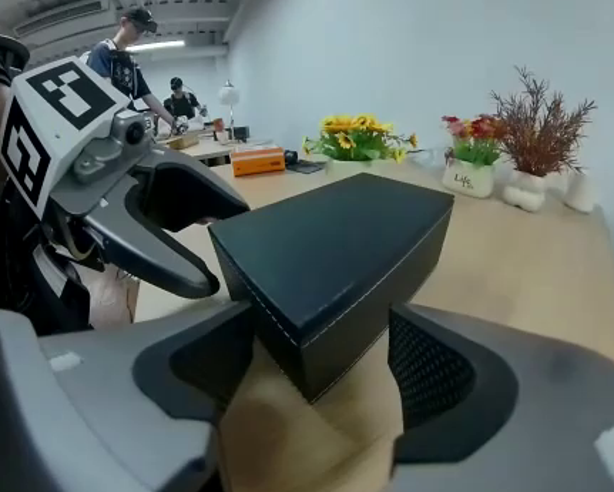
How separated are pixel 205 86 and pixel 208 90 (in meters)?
0.111

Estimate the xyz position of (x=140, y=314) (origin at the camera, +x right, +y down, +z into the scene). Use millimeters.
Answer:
(-186, 84, 215)

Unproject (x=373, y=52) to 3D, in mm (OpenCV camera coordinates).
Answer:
(341, -999, 798)

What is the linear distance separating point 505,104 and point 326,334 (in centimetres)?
57.1

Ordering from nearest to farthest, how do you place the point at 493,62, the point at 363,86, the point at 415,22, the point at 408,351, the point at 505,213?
the point at 408,351 → the point at 505,213 → the point at 493,62 → the point at 415,22 → the point at 363,86

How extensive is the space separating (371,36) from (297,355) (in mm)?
1355

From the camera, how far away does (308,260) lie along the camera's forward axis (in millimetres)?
132

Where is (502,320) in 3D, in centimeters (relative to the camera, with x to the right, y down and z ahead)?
(19.4, 8.6, 17.1)

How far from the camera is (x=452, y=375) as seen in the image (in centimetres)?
5.2

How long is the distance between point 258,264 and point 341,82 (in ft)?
4.697

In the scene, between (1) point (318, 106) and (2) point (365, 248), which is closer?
(2) point (365, 248)

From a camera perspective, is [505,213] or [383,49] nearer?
[505,213]

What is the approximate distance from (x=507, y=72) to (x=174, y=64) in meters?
5.313

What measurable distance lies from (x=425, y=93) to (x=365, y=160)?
0.693 m

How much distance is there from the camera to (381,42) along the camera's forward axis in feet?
2.413

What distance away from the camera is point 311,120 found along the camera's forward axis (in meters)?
1.526

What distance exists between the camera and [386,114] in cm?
92.7

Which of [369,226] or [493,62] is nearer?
[369,226]

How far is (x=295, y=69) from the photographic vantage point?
4.723 feet

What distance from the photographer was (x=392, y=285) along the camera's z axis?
145mm

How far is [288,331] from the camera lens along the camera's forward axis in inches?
4.09

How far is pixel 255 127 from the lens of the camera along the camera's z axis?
2.683 metres

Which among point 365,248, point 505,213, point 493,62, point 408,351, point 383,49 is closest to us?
point 408,351
